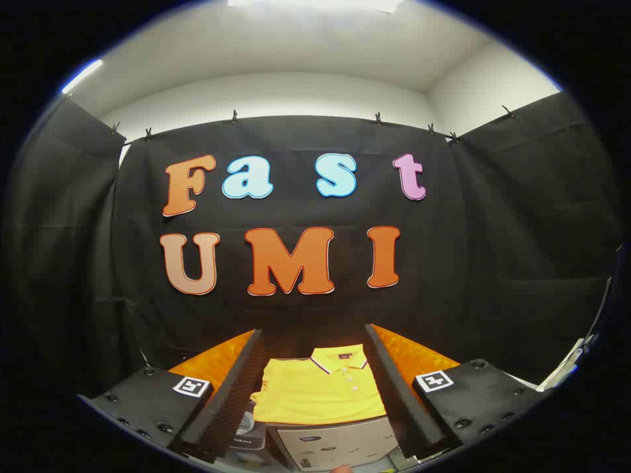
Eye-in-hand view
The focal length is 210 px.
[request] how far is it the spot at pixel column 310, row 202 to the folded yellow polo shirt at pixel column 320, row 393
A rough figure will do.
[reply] 36 inches
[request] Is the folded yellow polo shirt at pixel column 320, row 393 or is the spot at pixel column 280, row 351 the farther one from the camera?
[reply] the spot at pixel column 280, row 351
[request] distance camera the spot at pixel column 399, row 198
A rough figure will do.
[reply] 45 inches
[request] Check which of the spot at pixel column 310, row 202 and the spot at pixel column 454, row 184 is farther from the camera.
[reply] the spot at pixel column 454, row 184
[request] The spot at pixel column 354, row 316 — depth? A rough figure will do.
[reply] 40 inches
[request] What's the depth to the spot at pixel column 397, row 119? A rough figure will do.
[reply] 54 inches
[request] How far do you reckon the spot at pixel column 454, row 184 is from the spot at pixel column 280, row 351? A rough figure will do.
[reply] 66 inches
